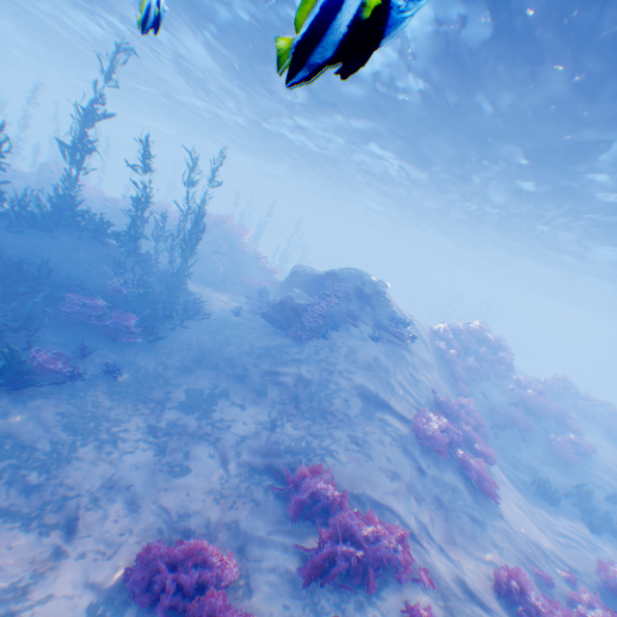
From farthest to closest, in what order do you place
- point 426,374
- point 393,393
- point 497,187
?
1. point 497,187
2. point 426,374
3. point 393,393

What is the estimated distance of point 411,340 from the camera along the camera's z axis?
13016 millimetres

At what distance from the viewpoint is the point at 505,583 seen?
6391mm

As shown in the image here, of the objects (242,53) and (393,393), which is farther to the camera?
(242,53)

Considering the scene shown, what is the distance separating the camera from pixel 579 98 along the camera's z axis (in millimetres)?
10234

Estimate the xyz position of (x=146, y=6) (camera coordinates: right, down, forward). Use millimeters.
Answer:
(-1831, -3406, 3477)

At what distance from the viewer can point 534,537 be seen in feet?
30.1

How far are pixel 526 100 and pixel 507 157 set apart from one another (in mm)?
4713

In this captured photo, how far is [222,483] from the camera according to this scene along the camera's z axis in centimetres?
729

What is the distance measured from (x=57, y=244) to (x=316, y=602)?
490 inches

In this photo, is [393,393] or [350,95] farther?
[350,95]

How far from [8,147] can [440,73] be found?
90760mm

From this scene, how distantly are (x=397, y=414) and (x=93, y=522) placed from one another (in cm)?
860

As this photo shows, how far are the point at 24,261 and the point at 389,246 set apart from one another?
245 ft

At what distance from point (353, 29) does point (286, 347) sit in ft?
37.4

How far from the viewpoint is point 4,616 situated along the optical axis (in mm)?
4316

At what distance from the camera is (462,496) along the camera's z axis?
28.5ft

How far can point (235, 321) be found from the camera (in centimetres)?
1481

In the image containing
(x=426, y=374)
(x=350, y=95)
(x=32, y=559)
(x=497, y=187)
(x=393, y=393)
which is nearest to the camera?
(x=32, y=559)

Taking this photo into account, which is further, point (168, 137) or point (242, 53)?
point (168, 137)

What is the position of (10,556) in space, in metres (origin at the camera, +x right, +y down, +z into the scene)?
(-4.95, 4.12, 5.12)

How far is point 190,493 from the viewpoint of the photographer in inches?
273

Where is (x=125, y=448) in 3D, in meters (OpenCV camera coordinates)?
(-4.42, 3.39, 7.46)
